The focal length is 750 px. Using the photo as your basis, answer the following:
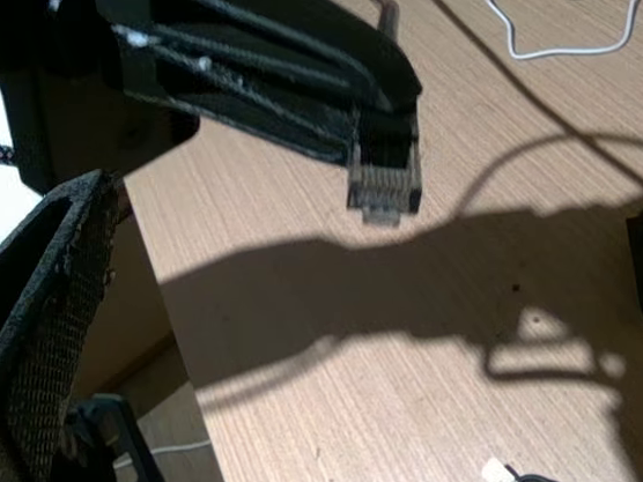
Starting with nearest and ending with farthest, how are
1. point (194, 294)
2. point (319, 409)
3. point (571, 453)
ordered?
point (571, 453), point (319, 409), point (194, 294)

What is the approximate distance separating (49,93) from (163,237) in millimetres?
477

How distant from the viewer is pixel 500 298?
441 millimetres

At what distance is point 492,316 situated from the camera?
0.439m

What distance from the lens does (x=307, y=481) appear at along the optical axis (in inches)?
17.57

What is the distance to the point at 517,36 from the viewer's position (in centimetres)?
54.6

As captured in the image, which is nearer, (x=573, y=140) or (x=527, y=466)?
(x=527, y=466)

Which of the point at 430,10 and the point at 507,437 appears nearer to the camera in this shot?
the point at 507,437

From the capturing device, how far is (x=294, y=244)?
55.5 centimetres

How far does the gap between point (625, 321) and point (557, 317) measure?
1.42 inches

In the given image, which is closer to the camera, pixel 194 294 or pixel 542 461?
pixel 542 461

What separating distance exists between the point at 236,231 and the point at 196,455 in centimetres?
102.8

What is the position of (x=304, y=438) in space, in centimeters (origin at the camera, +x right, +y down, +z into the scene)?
(-1.1, 12.0, 46.1)

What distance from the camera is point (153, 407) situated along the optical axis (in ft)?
5.375

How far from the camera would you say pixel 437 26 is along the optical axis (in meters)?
0.598

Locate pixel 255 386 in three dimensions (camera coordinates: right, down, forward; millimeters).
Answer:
(-45, 97, 504)

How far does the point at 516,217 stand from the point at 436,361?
0.103m

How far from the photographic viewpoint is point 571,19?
526mm

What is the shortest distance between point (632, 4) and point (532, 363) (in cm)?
26.7

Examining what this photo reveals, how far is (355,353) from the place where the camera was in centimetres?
47.6

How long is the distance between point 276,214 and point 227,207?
57mm

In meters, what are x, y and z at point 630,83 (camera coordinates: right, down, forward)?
(0.198, -0.101, 0.472)

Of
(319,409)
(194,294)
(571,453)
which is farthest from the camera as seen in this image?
(194,294)
